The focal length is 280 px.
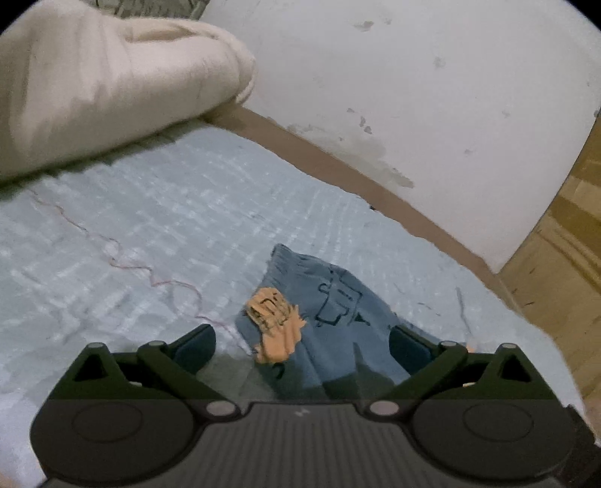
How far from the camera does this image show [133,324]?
13.4 centimetres

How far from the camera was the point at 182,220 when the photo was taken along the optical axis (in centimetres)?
24.1

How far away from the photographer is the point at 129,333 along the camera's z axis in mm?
129

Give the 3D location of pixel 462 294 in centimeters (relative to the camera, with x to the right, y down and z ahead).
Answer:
(29.7, 6.9, 46.2)

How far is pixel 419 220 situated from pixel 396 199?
0.167 m

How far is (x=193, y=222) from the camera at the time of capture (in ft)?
0.821

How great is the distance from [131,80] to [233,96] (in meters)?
0.498

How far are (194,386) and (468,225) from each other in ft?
5.110

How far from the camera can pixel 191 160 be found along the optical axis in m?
0.356

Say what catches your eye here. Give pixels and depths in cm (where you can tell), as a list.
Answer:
- wooden panel (564, 263)
- rolled cream duvet (105, 83): 18.0 cm
- pants (323, 312): 19.2 cm

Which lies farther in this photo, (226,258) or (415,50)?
(415,50)

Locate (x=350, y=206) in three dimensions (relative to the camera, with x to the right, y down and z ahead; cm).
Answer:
(8.7, -9.9, 52.4)

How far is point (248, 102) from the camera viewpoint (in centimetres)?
129.5

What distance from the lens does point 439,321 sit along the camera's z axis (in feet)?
1.125

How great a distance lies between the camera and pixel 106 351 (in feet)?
0.250

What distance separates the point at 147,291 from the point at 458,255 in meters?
1.152

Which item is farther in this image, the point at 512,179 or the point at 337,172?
the point at 512,179

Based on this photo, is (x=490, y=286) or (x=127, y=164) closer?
(x=127, y=164)
